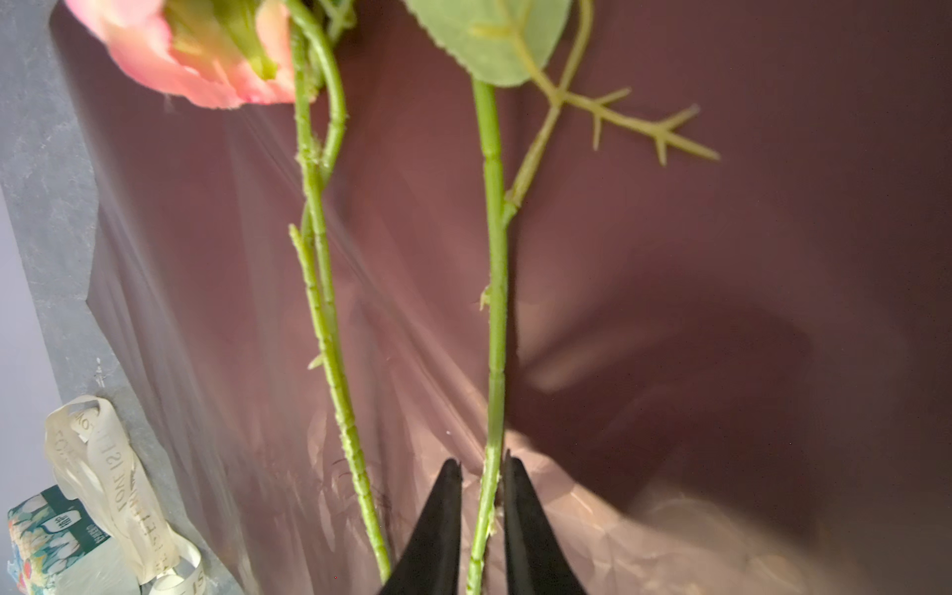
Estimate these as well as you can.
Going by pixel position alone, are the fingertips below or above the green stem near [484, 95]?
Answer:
Below.
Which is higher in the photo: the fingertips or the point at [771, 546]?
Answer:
The fingertips.
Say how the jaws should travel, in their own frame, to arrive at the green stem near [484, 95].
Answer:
0.002 meters right; 0.090 meters up; 0.030 meters forward.
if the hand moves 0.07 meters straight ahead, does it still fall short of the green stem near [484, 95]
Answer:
Nope.
